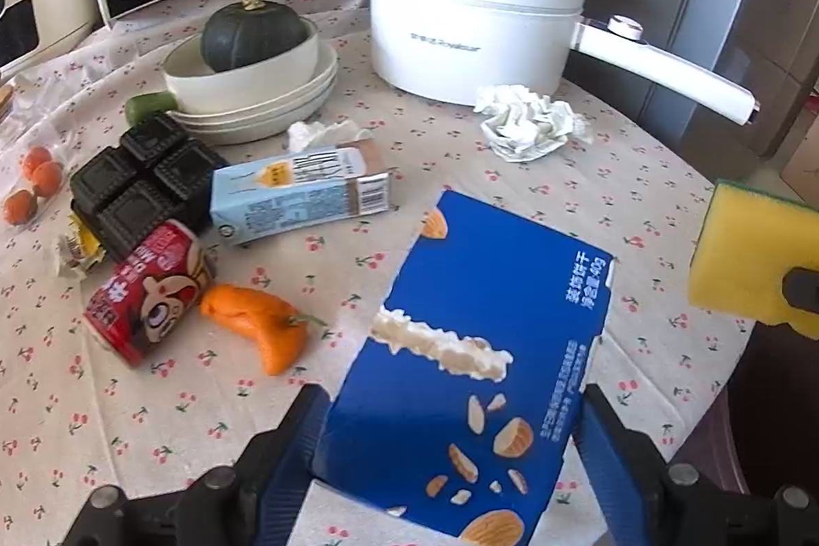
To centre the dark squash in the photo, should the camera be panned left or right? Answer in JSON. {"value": "left"}
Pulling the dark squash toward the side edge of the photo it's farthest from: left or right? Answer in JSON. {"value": "right"}
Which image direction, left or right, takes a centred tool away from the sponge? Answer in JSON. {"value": "left"}
